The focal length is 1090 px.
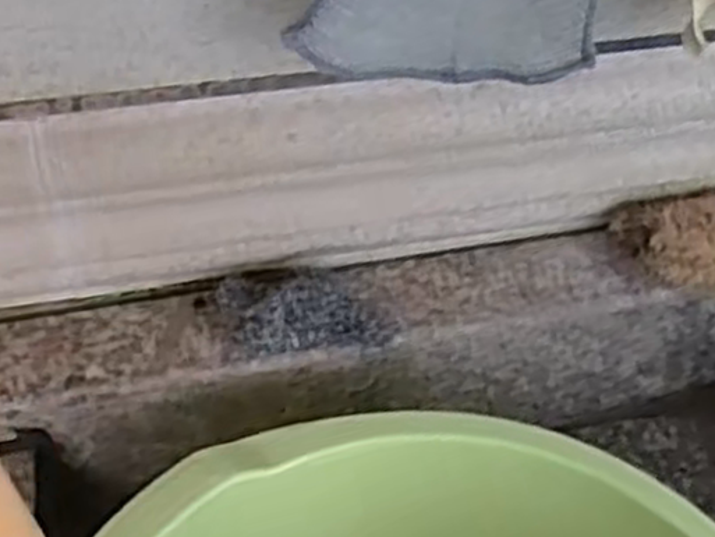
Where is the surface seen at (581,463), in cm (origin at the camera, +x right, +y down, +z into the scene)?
(12.5, 10.9, 60.9)

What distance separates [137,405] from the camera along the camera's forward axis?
0.721m

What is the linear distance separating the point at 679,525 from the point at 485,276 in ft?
0.603

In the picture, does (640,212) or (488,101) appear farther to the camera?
(640,212)

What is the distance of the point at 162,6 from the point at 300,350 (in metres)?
0.219

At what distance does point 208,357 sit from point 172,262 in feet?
0.193

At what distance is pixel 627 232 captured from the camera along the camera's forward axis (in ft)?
2.204

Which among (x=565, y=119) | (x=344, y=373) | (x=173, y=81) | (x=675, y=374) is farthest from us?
(x=675, y=374)

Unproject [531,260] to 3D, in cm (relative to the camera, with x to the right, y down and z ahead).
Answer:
(11.0, -0.5, 68.3)

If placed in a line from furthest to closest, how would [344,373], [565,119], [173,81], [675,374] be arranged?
[675,374] → [344,373] → [565,119] → [173,81]

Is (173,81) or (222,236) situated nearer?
(173,81)

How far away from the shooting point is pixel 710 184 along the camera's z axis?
0.677 m

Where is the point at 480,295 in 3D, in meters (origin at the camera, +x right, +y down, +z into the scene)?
(0.075, 0.016, 0.664)

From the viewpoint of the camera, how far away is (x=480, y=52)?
0.486 m

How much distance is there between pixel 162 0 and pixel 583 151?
0.264m

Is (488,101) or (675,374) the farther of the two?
(675,374)

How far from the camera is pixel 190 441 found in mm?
754

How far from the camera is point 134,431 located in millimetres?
736

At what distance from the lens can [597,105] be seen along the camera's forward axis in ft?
1.979

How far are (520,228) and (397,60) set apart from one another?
23.1cm

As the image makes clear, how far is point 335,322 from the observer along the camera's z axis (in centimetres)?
61.9

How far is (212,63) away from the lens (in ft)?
1.791

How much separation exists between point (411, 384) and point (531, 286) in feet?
0.457
